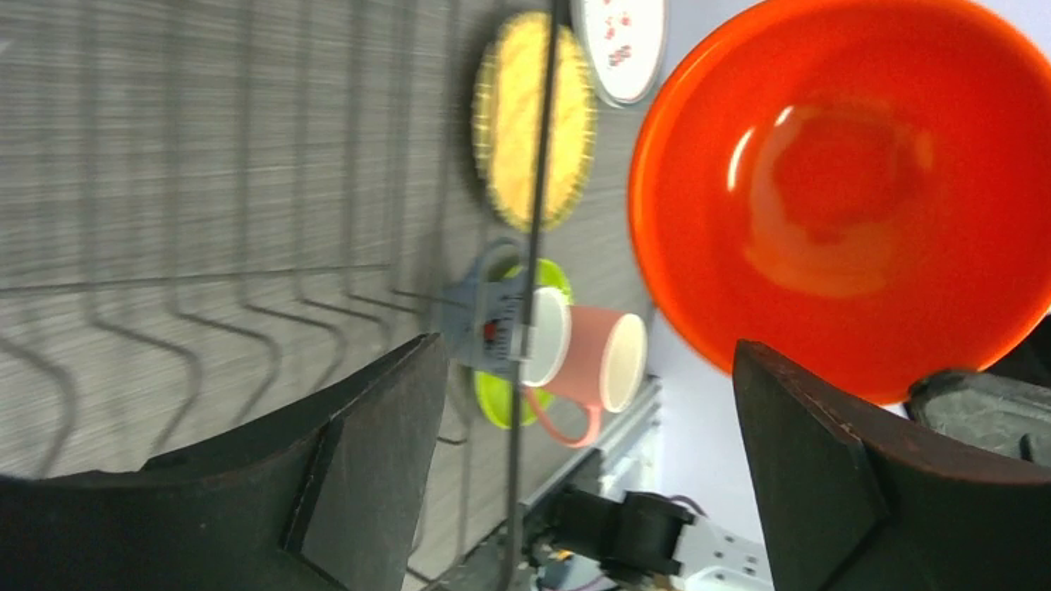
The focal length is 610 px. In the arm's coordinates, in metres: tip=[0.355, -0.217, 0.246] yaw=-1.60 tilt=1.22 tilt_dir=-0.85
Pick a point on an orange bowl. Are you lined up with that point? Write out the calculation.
Orange bowl: pixel (861, 184)
Spot straight below the gripper: (93, 270)
Error right in the picture ≈ 0.081 m
Error up in the picture ≈ 0.037 m
Picture right, in the arm's axes = (cos(yaw), sin(yaw)) = (cos(-1.60), sin(-1.60)) = (-0.029, -1.000)
Picture up, in the arm's axes = (-sin(yaw), cos(yaw)) = (1.000, -0.029)
Move = error right × picture right + error up × picture up = 0.081 × (-0.029, -1.000) + 0.037 × (1.000, -0.029) = (0.035, -0.082) m
New position = tip + move = (0.355, -0.217) + (0.035, -0.082) = (0.390, -0.299) m
Length of the move = √(0.035² + (-0.082)²) = 0.089 m
Lined up (within 0.02 m)? 0.089 ≥ 0.02, so no
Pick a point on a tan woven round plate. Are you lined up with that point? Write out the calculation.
Tan woven round plate: pixel (508, 88)
Spot straight below the gripper: (93, 270)
Error right in the picture ≈ 0.280 m
Error up in the picture ≈ 0.100 m
Picture right, in the arm's axes = (cos(yaw), sin(yaw)) = (cos(-1.60), sin(-1.60)) = (-0.029, -1.000)
Picture up, in the arm's axes = (-sin(yaw), cos(yaw)) = (1.000, -0.029)
Move = error right × picture right + error up × picture up = 0.280 × (-0.029, -1.000) + 0.100 × (1.000, -0.029) = (0.092, -0.283) m
New position = tip + move = (0.355, -0.217) + (0.092, -0.283) = (0.447, -0.500) m
Length of the move = √(0.092² + (-0.283)²) = 0.298 m
Lined up (within 0.02 m)? 0.298 ≥ 0.02, so no
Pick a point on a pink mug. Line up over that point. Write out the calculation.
Pink mug: pixel (600, 374)
Spot straight below the gripper: (93, 270)
Error right in the picture ≈ 0.279 m
Error up in the picture ≈ -0.118 m
Picture right, in the arm's axes = (cos(yaw), sin(yaw)) = (cos(-1.60), sin(-1.60)) = (-0.029, -1.000)
Picture up, in the arm's axes = (-sin(yaw), cos(yaw)) = (1.000, -0.029)
Move = error right × picture right + error up × picture up = 0.279 × (-0.029, -1.000) + (-0.118) × (1.000, -0.029) = (-0.126, -0.276) m
New position = tip + move = (0.355, -0.217) + (-0.126, -0.276) = (0.229, -0.493) m
Length of the move = √((-0.126)² + (-0.276)²) = 0.303 m
Lined up already (within 0.02 m)? 0.303 ≥ 0.02, so no
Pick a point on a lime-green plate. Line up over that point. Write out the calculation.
Lime-green plate: pixel (495, 409)
Spot straight below the gripper: (93, 270)
Error right in the picture ≈ 0.270 m
Error up in the picture ≈ -0.161 m
Picture right, in the arm's axes = (cos(yaw), sin(yaw)) = (cos(-1.60), sin(-1.60)) = (-0.029, -1.000)
Picture up, in the arm's axes = (-sin(yaw), cos(yaw)) = (1.000, -0.029)
Move = error right × picture right + error up × picture up = 0.270 × (-0.029, -1.000) + (-0.161) × (1.000, -0.029) = (-0.169, -0.265) m
New position = tip + move = (0.355, -0.217) + (-0.169, -0.265) = (0.186, -0.482) m
Length of the move = √((-0.169)² + (-0.265)²) = 0.314 m
Lined up already (within 0.02 m)? 0.314 ≥ 0.02, so no
